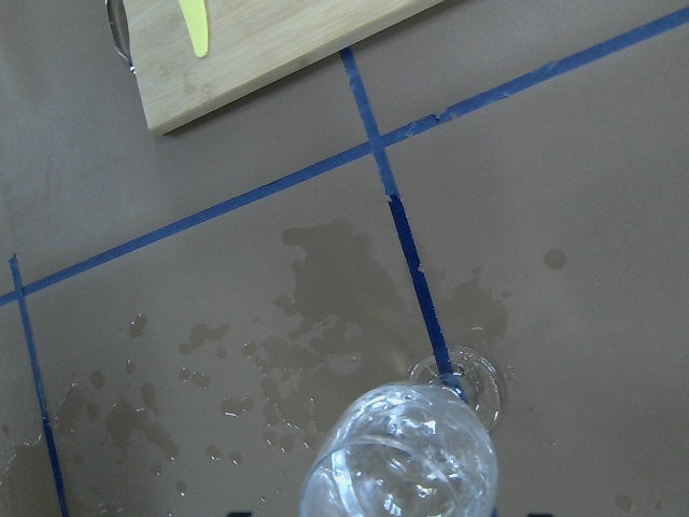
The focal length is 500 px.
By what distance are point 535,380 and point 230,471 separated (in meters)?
0.26

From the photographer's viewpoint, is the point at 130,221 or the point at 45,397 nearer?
the point at 130,221

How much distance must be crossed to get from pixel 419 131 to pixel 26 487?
51.9 centimetres

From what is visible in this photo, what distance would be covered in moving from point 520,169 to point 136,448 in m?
0.41

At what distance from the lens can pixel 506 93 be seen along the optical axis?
359 millimetres

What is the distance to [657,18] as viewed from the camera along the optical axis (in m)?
0.33

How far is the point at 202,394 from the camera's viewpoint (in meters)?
0.44

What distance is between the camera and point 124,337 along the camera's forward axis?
1.534 feet

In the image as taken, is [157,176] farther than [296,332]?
Yes

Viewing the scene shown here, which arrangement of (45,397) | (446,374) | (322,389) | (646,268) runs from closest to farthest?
(646,268) → (446,374) → (322,389) → (45,397)

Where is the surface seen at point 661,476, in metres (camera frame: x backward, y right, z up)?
(-0.320, 0.204, -0.142)

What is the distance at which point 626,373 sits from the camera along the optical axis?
1.078 feet

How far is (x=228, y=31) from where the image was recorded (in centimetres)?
41.9

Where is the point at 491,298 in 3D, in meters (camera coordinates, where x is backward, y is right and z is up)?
(-0.358, 0.105, -0.030)

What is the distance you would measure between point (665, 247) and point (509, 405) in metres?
0.15

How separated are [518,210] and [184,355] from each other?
1.006ft

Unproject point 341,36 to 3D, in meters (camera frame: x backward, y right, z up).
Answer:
(-0.387, -0.003, 0.171)

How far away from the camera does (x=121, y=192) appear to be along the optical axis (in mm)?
473

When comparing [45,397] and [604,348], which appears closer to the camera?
[604,348]

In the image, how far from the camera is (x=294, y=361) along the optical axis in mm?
408

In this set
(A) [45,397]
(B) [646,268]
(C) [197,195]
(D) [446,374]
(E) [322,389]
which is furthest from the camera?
(A) [45,397]

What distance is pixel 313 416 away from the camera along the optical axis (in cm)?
40.1

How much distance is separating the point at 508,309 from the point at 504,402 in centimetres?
6.6
